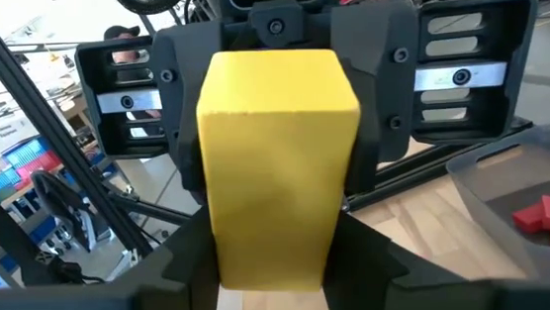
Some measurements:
* **max dimension of the yellow block:** 66mm
* **grip width for the yellow block:** 30mm
